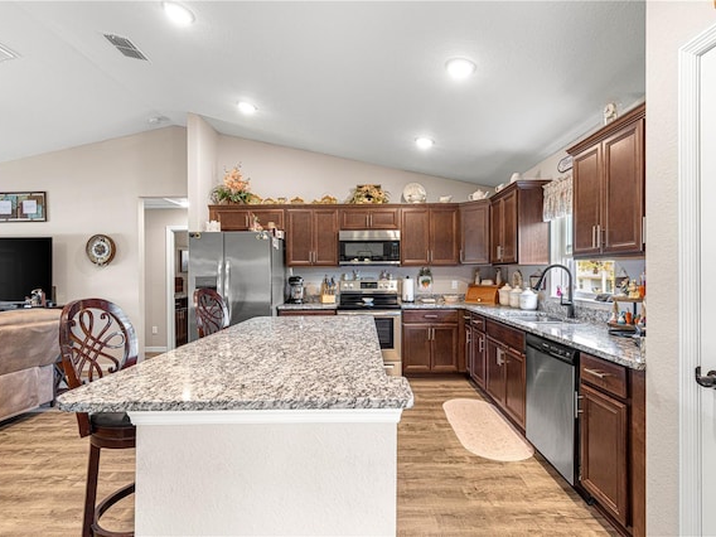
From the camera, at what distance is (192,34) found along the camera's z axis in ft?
9.56

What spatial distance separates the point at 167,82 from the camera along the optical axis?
3.84m

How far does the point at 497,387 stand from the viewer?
3.47 metres

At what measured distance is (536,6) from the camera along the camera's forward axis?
1.92 metres

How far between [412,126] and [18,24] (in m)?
3.49

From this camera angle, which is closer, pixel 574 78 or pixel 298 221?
pixel 574 78

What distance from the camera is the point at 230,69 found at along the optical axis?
3.35 metres

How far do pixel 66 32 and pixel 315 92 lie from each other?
2178 millimetres

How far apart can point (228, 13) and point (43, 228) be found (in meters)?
4.85

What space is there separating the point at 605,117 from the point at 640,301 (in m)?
1.16

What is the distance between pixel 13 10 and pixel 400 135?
3.43 m

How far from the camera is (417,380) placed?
463 centimetres

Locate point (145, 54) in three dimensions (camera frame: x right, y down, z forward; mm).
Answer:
(-1893, -1907, 3375)

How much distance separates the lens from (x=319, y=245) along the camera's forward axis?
4.98 metres

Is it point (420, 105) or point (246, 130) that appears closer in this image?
point (420, 105)

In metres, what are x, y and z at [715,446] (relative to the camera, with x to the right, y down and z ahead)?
(1.25, 0.62, 1.29)

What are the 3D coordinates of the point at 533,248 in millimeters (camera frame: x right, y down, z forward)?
(1816, -202, 3832)

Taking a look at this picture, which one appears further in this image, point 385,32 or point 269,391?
point 385,32

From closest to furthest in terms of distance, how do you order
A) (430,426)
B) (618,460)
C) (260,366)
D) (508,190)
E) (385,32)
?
(260,366)
(618,460)
(385,32)
(430,426)
(508,190)

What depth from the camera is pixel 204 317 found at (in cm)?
272

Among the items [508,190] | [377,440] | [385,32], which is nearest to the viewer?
[377,440]

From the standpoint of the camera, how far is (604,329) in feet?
8.60

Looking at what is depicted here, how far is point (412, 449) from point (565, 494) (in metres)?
1.00
